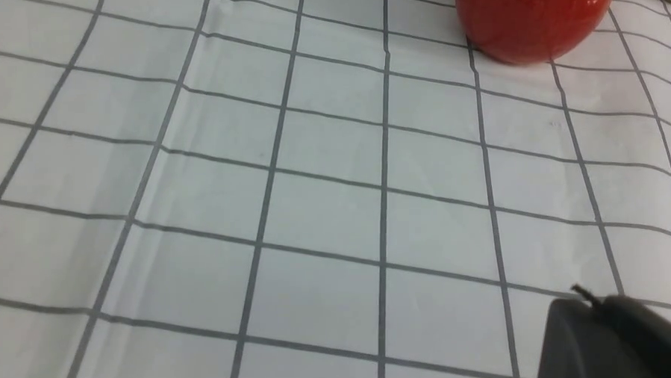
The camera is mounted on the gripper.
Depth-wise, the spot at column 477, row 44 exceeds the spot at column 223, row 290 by 11.6 cm.
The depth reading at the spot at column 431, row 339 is 22.3 cm.
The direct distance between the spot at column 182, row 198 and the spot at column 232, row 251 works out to 2.8 cm.
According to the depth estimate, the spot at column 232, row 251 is 22.9 cm from the camera.
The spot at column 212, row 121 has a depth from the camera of 26.7 cm.
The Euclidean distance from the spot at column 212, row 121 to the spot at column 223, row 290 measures 7.8 cm.
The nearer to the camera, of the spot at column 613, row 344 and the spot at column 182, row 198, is the spot at column 613, row 344.
